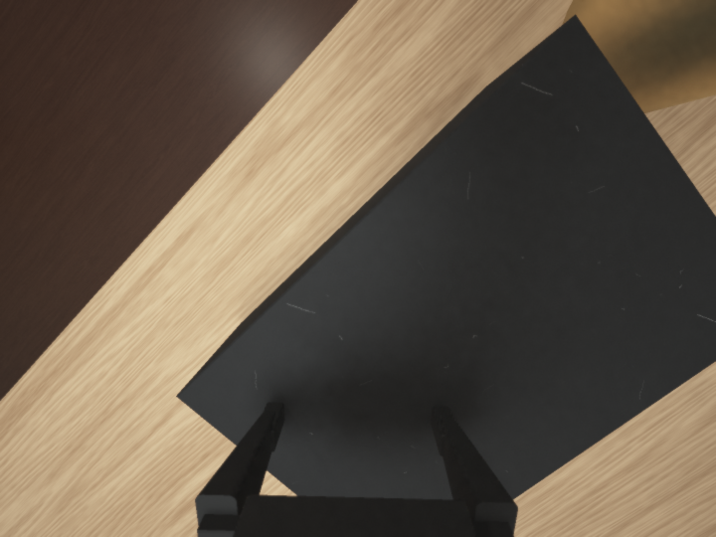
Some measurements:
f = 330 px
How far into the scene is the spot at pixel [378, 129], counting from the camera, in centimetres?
22.1 cm

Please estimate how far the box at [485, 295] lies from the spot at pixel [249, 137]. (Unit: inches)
7.2 in

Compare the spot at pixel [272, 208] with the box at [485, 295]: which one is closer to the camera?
The box at [485, 295]

